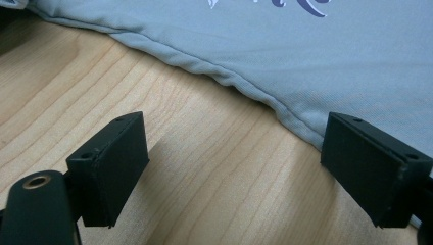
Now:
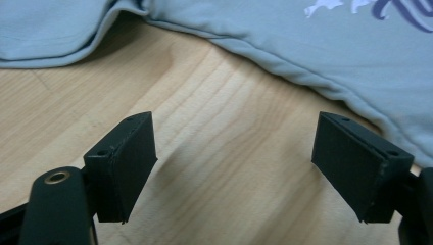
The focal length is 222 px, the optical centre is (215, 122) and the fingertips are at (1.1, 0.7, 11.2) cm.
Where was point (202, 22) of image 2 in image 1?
[98, 17]
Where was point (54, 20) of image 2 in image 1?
out of view
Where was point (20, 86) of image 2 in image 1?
out of view
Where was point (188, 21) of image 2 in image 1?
[84, 16]
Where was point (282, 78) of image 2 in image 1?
[180, 68]
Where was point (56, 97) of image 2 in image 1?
out of view
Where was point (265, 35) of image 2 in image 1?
[161, 27]
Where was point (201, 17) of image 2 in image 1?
[99, 12]
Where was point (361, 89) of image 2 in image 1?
[247, 72]
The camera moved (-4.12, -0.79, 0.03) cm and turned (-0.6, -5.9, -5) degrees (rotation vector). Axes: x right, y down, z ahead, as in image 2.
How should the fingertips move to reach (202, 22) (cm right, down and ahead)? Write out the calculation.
Same point in image 1: (98, 17)
Lens distortion: small
With the camera's turn undone = (98, 17) rotated by (0.6, 5.9, 5) degrees = (134, 10)
Parallax in x = 134 − 202 = -68 px
Pixels from centre = 134 − 215 = -81 px
Depth = (focal length × move right − pixels from centre × move ahead) / parallax = (222 × (-4.12) − (-81) × 0.03) / (-68) = (-914.64 − (-2.43)) / (-68) = -912.21 / (-68) = 13.4 cm
Right of the camera = (x − centre x) × depth / focal length = (202 − 215) × 13.4 / 222 = -0.8 cm
Down from the camera = (y − centre y) × depth / focal length = (22 − 122) × 13.4 / 222 = -6.0 cm
Offset = (right, down, depth) − fingertips = (-0.8, -6.0, 13.4) − (1.1, 0.7, 11.2) = (-1.9, -6.7, 2.2) cm
Between the fingers? no
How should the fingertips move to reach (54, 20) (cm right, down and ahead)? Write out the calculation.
Same point in image 1: out of view, so can't triangulate
Depth ≈ 15.5 cm
Right of the camera ≈ -11.4 cm
Down from the camera ≈ -7.2 cm
Offset = (right, down, depth) − fingertips = (-11.4, -7.2, 15.5) − (1.1, 0.7, 11.2) = (-12.5, -7.9, 4.3) cm
Between the fingers? no
